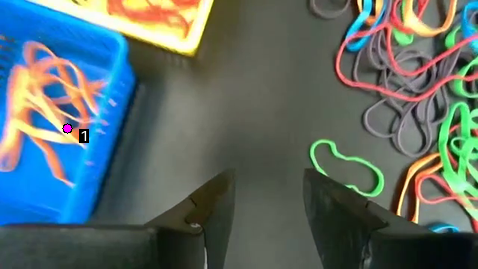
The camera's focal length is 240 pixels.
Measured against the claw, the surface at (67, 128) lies left.
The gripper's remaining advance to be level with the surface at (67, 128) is 6.9 cm.
